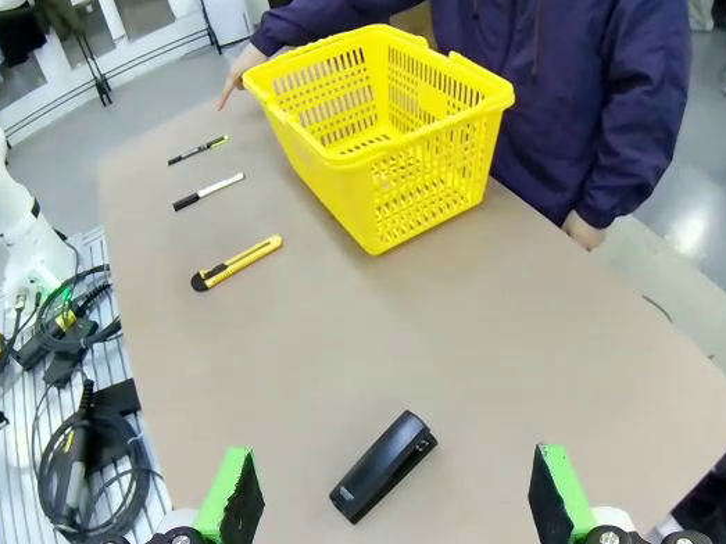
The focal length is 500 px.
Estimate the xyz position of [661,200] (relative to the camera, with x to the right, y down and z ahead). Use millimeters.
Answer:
(1308, -332, 1939)

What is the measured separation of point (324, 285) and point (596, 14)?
0.510 metres

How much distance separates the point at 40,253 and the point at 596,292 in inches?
40.00

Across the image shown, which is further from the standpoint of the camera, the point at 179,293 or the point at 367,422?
the point at 179,293

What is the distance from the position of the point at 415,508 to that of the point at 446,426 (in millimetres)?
92

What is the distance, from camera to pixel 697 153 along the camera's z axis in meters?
2.133

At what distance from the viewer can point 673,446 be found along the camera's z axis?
16.82 inches

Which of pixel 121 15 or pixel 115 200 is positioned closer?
pixel 115 200

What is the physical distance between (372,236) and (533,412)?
291 millimetres

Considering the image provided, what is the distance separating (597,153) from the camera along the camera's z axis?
0.677 meters

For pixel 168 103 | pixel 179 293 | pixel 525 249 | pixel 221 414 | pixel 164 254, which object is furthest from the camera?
pixel 168 103

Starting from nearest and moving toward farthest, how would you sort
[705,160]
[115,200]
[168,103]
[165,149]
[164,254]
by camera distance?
[164,254]
[115,200]
[165,149]
[705,160]
[168,103]

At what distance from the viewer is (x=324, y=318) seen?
62.0cm

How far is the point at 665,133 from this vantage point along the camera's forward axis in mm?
586

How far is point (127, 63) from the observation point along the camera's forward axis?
3.669 meters

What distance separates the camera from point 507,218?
0.688 metres

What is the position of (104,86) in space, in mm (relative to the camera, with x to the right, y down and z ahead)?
(-2065, -1494, 3482)

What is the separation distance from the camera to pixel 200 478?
19.62 inches

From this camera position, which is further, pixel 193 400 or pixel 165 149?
pixel 165 149

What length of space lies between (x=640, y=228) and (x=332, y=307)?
169.1cm

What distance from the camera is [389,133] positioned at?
0.865 metres

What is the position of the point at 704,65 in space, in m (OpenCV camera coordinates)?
(2.385, -1.510, 2.780)

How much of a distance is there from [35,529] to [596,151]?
106.0 centimetres
